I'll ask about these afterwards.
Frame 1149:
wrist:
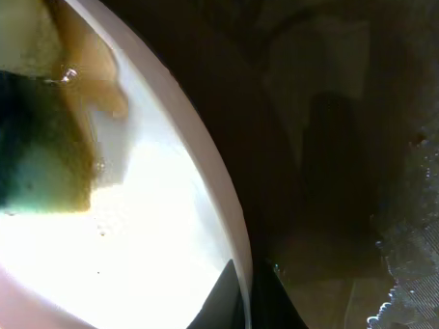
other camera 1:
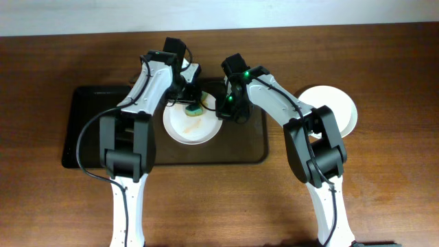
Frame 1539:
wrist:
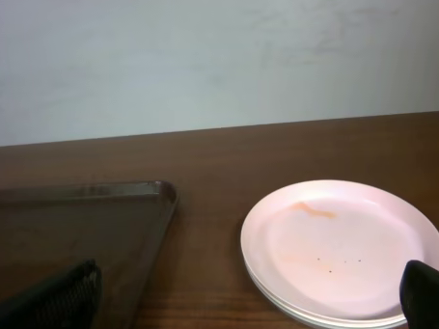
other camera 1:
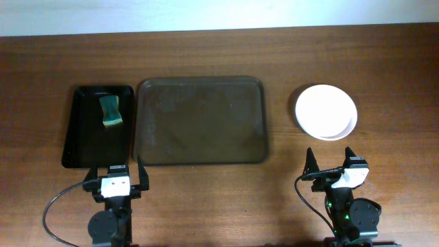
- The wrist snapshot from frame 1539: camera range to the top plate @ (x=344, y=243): 30 cm
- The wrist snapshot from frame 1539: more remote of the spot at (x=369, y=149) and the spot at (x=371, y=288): the spot at (x=369, y=149)
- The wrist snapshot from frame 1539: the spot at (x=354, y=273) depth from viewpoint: 27 cm
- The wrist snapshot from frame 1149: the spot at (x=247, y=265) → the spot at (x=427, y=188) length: 5 cm
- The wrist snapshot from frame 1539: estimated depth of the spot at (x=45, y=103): 65 cm
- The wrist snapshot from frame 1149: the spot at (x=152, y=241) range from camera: 11 cm
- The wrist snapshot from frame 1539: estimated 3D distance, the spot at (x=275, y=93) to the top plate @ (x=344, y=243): 35 cm
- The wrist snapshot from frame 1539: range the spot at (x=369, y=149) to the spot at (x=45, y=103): 62 cm
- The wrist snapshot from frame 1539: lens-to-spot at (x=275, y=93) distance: 58 cm
